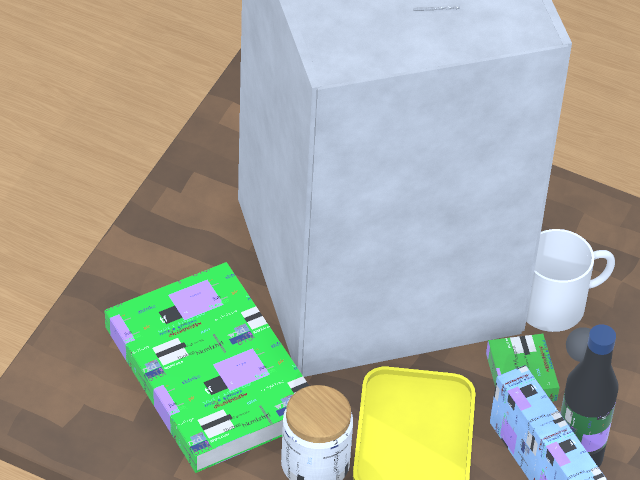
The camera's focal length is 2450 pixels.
[INFO] the mug located at (563, 280) range from camera: 3.09 meters
[INFO] range to the bottle located at (592, 393): 2.79 meters
[INFO] the spot at pixel (313, 290) depth from viewpoint: 2.86 meters
[INFO] the jar located at (317, 434) distance from viewpoint: 2.79 meters
[INFO] the book located at (207, 364) depth value: 2.95 meters
[INFO] the bottle located at (592, 393) to the spot at pixel (106, 361) dist: 0.60 meters
